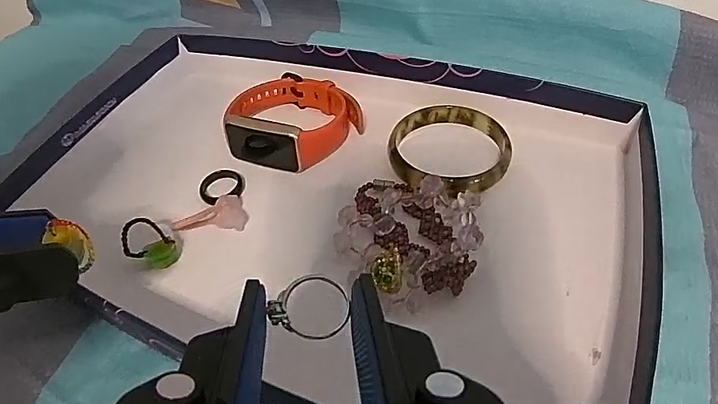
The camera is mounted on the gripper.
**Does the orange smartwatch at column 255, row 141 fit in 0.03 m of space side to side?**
nope

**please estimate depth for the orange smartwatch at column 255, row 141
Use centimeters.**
24.5 cm

